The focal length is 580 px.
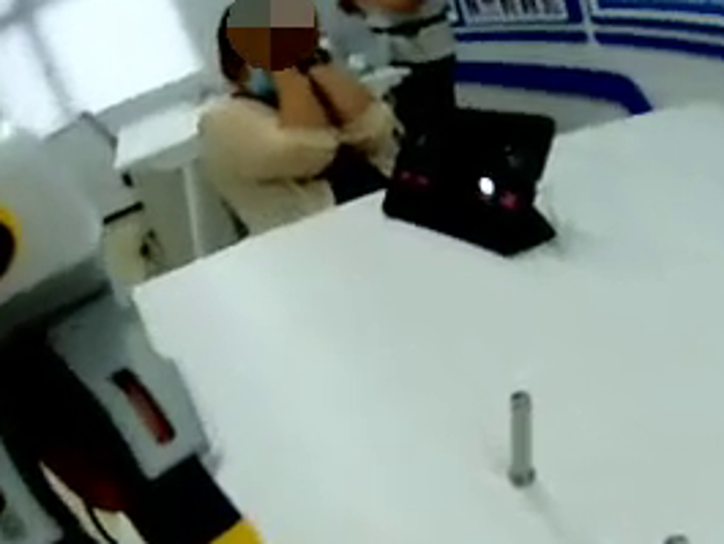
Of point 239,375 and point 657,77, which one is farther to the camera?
point 657,77

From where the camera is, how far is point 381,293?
540 millimetres

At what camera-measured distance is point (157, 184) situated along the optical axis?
2.497 meters

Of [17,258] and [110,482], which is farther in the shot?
[110,482]

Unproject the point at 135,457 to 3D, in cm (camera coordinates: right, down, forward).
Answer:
(-5.8, 4.7, 13.3)

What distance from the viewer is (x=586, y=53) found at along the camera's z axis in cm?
269.6

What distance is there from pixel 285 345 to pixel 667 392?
31.3 cm

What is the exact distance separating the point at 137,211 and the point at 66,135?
33.53 inches

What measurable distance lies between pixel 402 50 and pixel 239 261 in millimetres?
1926

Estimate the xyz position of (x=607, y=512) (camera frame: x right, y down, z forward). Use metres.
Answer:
(0.138, 0.119, 0.270)

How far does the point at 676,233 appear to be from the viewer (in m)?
0.534

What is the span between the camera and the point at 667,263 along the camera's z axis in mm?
485

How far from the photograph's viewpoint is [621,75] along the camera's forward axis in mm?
2542

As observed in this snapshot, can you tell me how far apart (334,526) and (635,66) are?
2.777 m

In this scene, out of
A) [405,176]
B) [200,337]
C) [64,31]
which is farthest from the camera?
[64,31]

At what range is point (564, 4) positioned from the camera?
8.719 ft

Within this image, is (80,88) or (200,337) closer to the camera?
(200,337)

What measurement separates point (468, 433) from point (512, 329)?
0.399 feet

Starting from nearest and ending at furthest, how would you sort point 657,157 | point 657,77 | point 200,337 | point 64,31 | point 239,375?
point 239,375, point 200,337, point 657,157, point 657,77, point 64,31

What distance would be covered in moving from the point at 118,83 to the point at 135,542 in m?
4.369

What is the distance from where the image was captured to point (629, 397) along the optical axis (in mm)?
345

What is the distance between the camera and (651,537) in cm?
24.9

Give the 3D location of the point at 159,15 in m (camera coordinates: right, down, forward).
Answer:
(-1.432, -2.077, 3.976)
